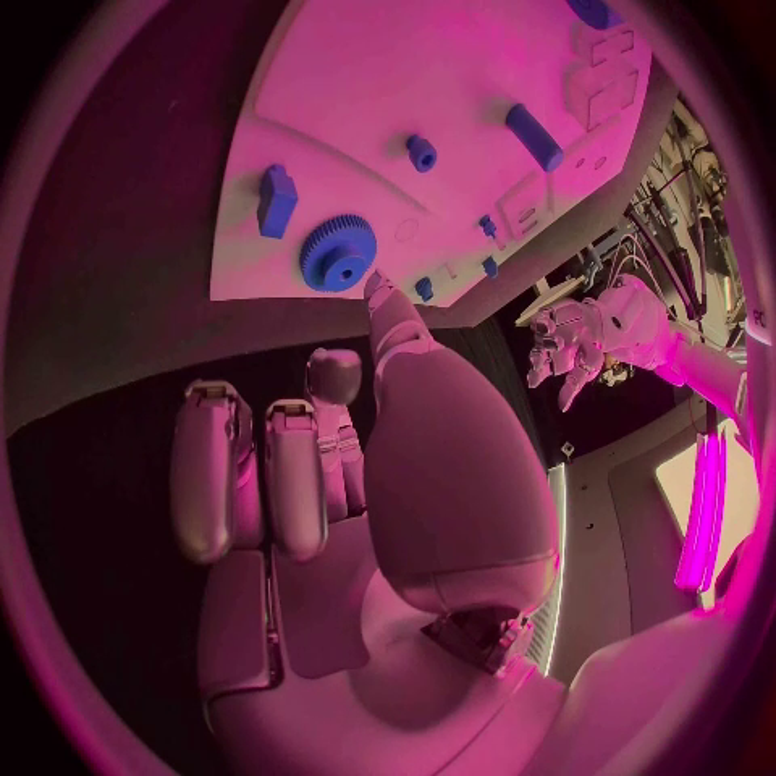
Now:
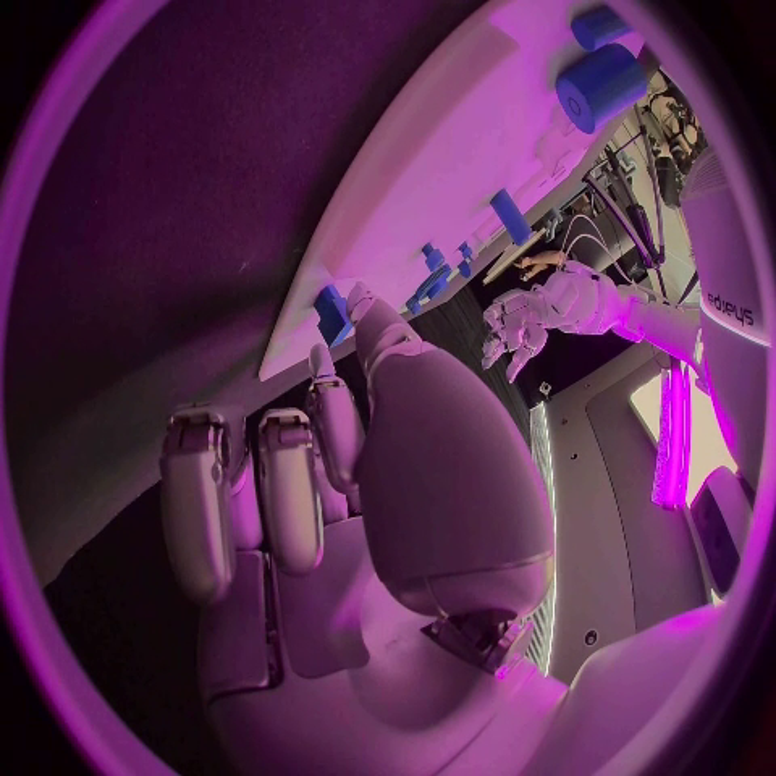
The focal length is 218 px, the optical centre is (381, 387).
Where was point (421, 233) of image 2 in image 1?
[401, 112]
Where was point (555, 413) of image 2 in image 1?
[575, 477]
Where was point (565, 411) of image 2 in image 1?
[585, 476]
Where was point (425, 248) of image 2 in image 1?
[414, 145]
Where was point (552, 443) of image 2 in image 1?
[568, 508]
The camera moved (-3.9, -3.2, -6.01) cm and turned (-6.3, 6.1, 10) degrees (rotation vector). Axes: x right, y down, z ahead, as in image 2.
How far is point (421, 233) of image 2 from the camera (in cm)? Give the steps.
Match in image 1: (401, 112)
Lens distortion: too large to triangulate
Depth: about 11.5 cm
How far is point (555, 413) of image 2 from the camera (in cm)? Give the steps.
Match in image 1: (575, 477)
Lens distortion: too large to triangulate
Depth: about 220.5 cm
